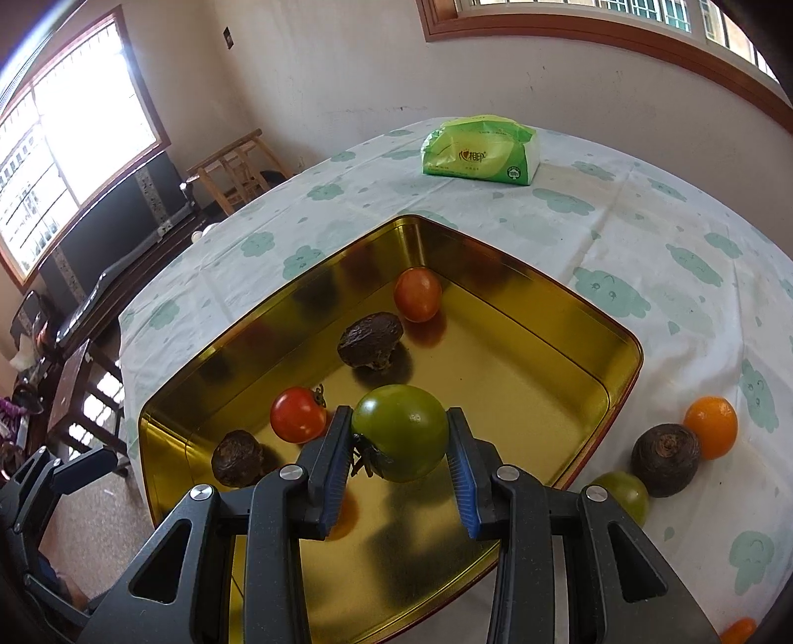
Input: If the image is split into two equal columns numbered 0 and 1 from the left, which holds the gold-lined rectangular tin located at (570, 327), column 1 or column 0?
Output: Column 1.
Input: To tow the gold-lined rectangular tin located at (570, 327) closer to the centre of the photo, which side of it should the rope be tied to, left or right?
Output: Left.
